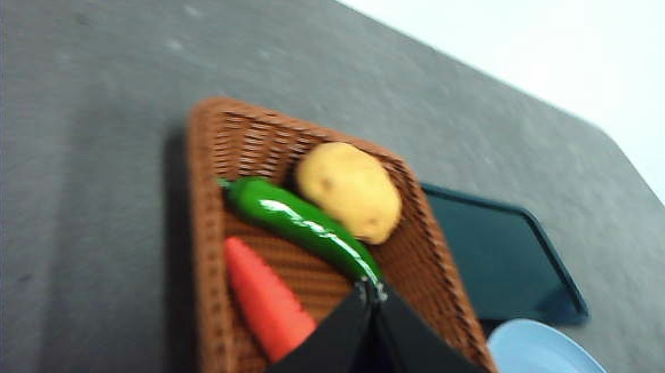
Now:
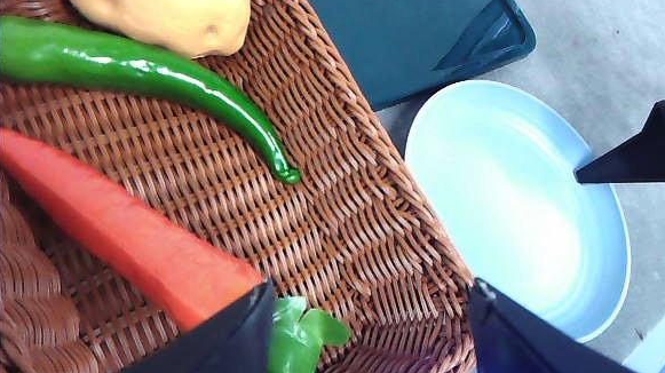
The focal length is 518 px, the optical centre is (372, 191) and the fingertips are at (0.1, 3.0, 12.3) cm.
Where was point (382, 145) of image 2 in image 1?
[475, 332]
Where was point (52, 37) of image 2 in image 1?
[278, 195]
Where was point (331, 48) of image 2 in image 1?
[447, 257]
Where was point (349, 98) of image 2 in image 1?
[454, 293]
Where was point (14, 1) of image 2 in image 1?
[256, 172]
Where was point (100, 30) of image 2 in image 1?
[306, 201]
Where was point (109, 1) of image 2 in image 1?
[324, 186]
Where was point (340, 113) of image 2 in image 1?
[446, 302]
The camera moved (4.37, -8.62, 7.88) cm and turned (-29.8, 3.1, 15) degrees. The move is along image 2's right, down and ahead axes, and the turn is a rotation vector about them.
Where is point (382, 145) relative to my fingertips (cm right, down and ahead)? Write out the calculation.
In image 1: (475, 332)
Lens distortion: small
With the camera's turn undone = (475, 332) rotated by (29.8, -3.1, -15) degrees = (444, 31)
Parallax in y = 31 - 145 = -114 px
Pixels from centre = 31 - 191 = -160 px
Depth = (focal length * move down - pixels from centre * move ahead) / parallax = (518 * (-8.62) - (-160) * 7.88) / (-114) = (-4465.16 - (-1260.8)) / (-114) = -3204.36 / (-114) = 28.1 cm
Right of the camera = (x - centre x) * depth / focal length = (382 - 372) * 28.1 / 518 = 0.5 cm
Down from the camera = (y - centre y) * depth / focal length = (145 - 191) * 28.1 / 518 = -2.5 cm
From the fingertips = (right, down, depth) - fingertips = (0.5, -2.5, 28.1) - (0.1, 3.0, 12.3) = (0.4, -5.5, 15.8) cm
Is that point where the fingertips would close? no
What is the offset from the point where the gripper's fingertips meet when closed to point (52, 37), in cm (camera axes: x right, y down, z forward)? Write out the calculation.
In image 1: (278, 195)
Lens distortion: small
With the camera's turn undone = (278, 195) rotated by (29.8, -3.1, -15) degrees = (200, -64)
Parallax in x = 200 - 52 = 148 px
Pixels from centre = 200 - 372 = -172 px
Depth = (focal length * move right - pixels from centre * move ahead) / parallax = (518 * 4.37 - (-172) * 7.88) / 148 = (2263.66 - (-1355.36)) / 148 = 3619.02 / 148 = 24.5 cm
Right of the camera = (x - centre x) * depth / focal length = (52 - 372) * 24.5 / 518 = -15.1 cm
Down from the camera = (y - centre y) * depth / focal length = (37 - 191) * 24.5 / 518 = -7.3 cm
From the fingertips = (right, down, depth) - fingertips = (-15.1, -7.3, 24.5) - (0.1, 3.0, 12.3) = (-15.2, -10.3, 12.2) cm
Is that point where the fingertips would close? no
